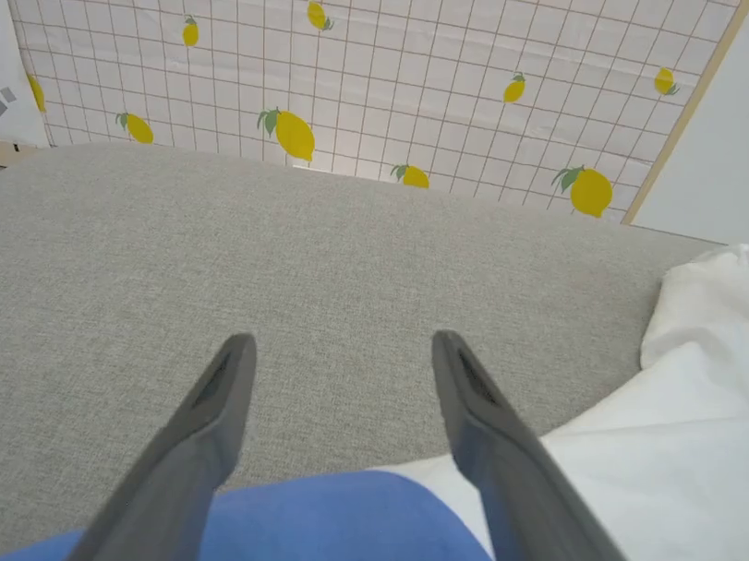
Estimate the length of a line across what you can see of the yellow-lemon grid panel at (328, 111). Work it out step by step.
Real span ≈ 123.1 cm
Opposite edges: (46, 111), (682, 111)
Apparent span = 682 − 46 = 636 px
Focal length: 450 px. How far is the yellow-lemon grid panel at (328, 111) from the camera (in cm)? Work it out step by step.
Depth = focal length × real span / apparent span = 450 × 123.1 / 636 = 87.1 cm
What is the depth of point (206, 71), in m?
0.851
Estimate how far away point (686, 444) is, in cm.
17.5
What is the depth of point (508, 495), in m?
0.069
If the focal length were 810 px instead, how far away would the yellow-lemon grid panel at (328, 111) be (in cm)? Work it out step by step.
Depth = focal length × real span / apparent span = 810 × 123.1 / 636 = 156.8 cm
